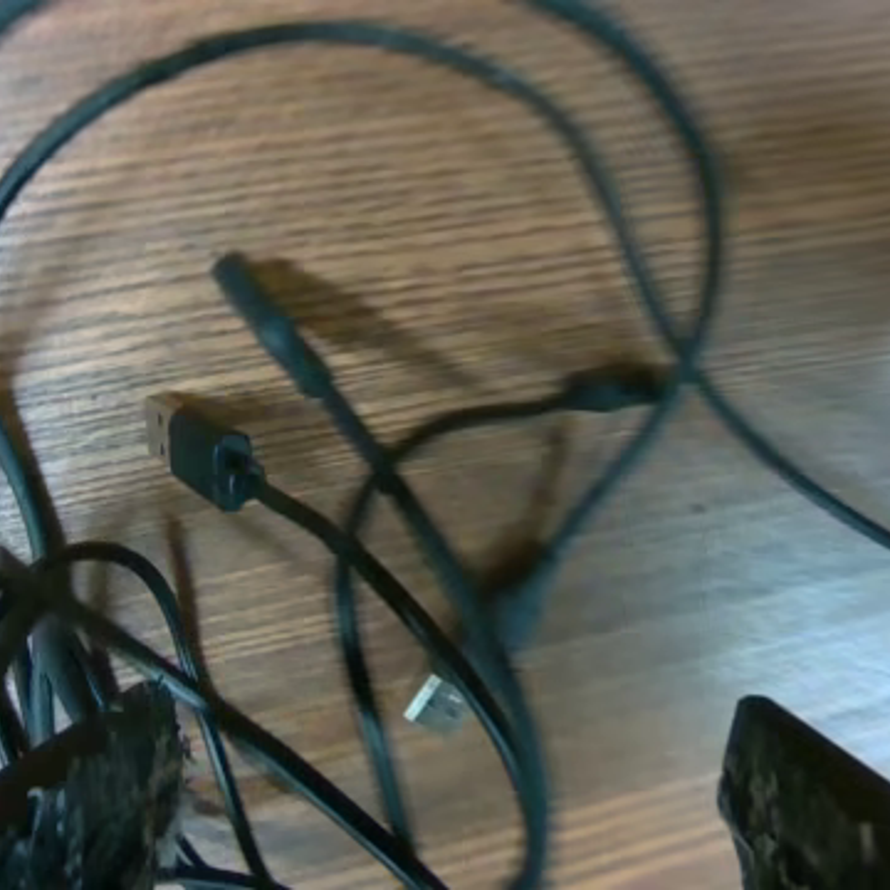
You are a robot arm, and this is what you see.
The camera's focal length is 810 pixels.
<question>Say whether I should move up or down, in my camera's view, to point at the slim barrel-type plug at (x=268, y=315).</question>
<answer>up</answer>
<question>How far left or right of the fingertips is the slim barrel-type plug at (x=268, y=315), in centimeters? No need to be exact. Digits only. Count right as positive.</question>
<answer>-4</answer>
<question>pointing at the flat rectangular plug at (x=184, y=446): required horizontal and vertical move
Answer in centimeters. No need to be exact. Digits only. Use signs: + is right and down.</question>
<answer>(-5, 0)</answer>
<question>How far is the flat rectangular plug at (x=184, y=446) in front of your fingers, counting only the gripper's forward direction, in centimeters? No need to be exact. Digits only.</question>
<answer>7</answer>
<question>tcp to the slim barrel-type plug at (x=268, y=315) along the approach axis, how far
Answer in centimeters. No need to be exact. Digits only.</question>
<answer>8</answer>
